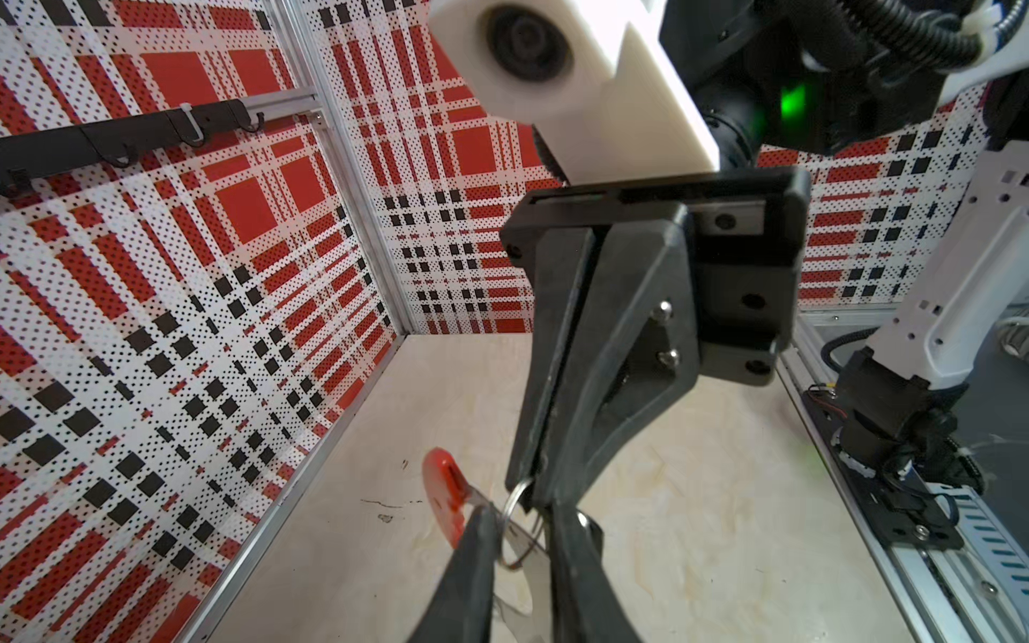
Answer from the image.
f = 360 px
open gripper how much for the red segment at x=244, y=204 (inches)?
2 inches

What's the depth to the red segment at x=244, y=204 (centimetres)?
51 centimetres

